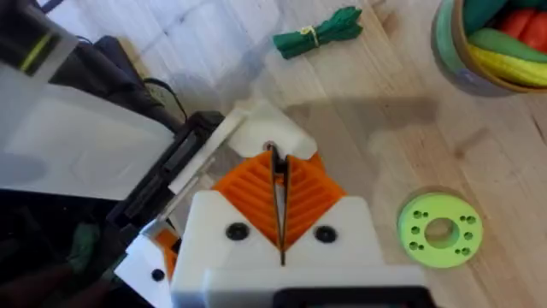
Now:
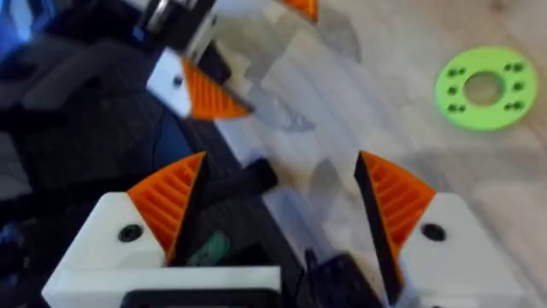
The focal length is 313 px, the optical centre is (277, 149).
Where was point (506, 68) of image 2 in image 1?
[461, 219]
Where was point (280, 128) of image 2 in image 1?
hidden
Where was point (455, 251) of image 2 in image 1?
on the gripper
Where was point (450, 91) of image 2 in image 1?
[414, 230]
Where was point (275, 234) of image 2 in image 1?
hidden
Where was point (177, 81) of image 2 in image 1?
[155, 270]
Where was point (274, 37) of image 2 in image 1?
hidden
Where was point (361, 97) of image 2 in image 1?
hidden
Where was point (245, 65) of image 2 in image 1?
hidden
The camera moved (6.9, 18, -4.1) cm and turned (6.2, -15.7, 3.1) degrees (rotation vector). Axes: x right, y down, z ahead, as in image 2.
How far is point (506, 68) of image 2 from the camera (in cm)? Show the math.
Match in image 1: (461, 219)
Lens distortion: small
With the camera's turn undone = (461, 219) rotated by (-6.2, 15.7, -3.1) degrees = (619, 263)
Shift in y = 263 − 68 = 195 px
Pixels from centre = 263 − 149 = 114 px
Depth = (focal length × move down − pixels from centre × move ahead) ÷ shift = (313 × 18 − 114 × (-4.1)) ÷ 195 = (5634 − (-467.4)) ÷ 195 = 6101.4 ÷ 195 = 31.3 cm
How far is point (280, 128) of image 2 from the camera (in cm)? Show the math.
Match in image 1: hidden, so can't triangulate
Depth ≈ 43.7 cm
